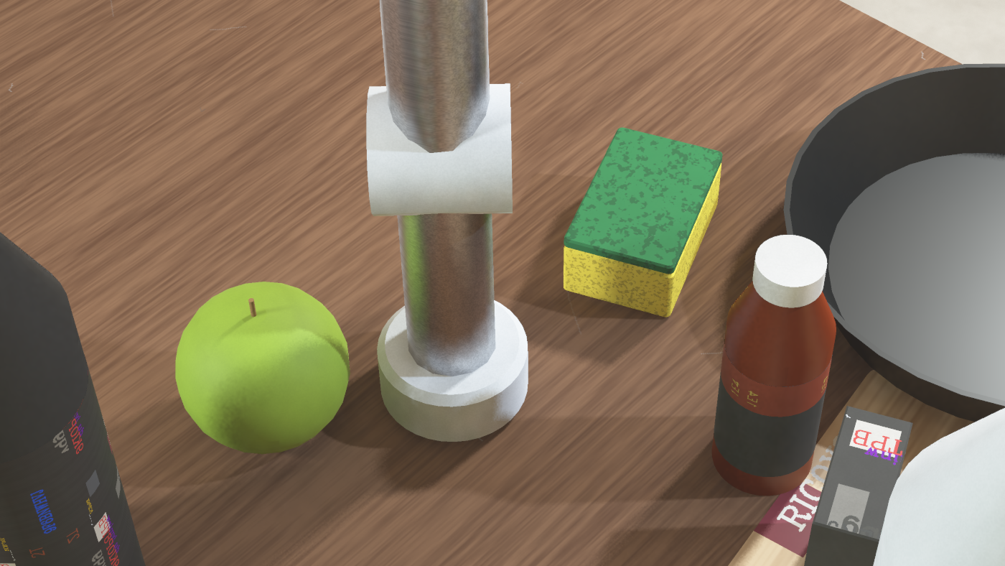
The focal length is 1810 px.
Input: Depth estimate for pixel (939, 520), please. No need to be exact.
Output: Roughly 533 mm
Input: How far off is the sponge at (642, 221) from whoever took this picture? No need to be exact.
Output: Roughly 914 mm
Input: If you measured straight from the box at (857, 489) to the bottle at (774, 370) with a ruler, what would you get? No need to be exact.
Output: Roughly 66 mm
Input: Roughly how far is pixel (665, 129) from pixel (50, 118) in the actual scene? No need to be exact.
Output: Roughly 348 mm
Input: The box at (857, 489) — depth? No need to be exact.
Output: Roughly 743 mm
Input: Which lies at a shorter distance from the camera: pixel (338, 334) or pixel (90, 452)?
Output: Pixel (90, 452)
